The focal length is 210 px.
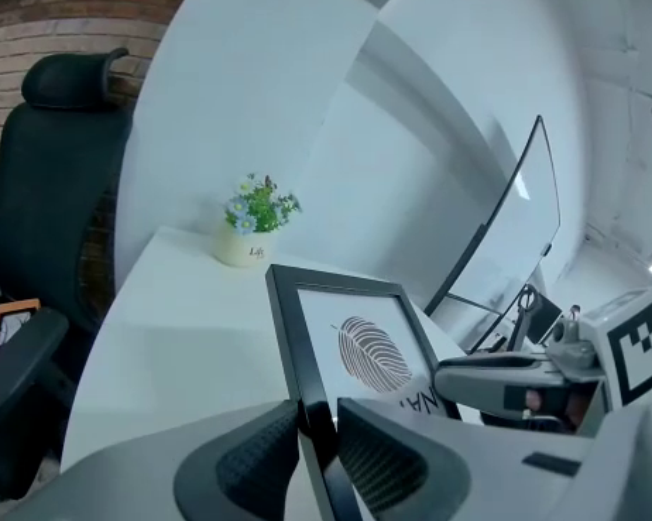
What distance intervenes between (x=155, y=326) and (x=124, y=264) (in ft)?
1.308

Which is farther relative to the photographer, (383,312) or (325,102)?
(325,102)

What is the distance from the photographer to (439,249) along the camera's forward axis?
3.809ft

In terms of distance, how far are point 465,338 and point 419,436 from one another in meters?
2.714

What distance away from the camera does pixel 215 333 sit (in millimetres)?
233

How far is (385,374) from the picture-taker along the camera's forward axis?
0.138m

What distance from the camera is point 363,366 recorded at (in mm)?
133

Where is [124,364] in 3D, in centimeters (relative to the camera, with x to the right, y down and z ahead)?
(-19.2, 9.2, 13.8)

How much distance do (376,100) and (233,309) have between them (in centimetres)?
82.0

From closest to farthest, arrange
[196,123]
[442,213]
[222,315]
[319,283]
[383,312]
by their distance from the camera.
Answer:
[319,283] → [383,312] → [222,315] → [196,123] → [442,213]

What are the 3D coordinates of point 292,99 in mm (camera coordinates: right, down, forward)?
(-71, -376, 445)

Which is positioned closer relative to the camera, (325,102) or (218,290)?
(218,290)

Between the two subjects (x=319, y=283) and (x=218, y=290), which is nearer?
(x=319, y=283)

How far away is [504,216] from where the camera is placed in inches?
31.10

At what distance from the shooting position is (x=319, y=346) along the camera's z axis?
12.6 centimetres

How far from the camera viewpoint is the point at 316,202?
2.547ft

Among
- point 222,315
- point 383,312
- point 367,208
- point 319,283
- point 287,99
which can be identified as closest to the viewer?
point 319,283

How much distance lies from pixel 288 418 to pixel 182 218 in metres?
0.521

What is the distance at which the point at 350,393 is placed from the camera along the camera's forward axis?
0.118 m

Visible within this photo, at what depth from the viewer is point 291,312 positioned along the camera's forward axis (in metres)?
0.129

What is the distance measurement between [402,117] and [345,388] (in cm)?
94.3

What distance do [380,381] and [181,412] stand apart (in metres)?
0.170

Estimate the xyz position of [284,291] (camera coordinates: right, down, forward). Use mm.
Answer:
(-27, 20, 136)
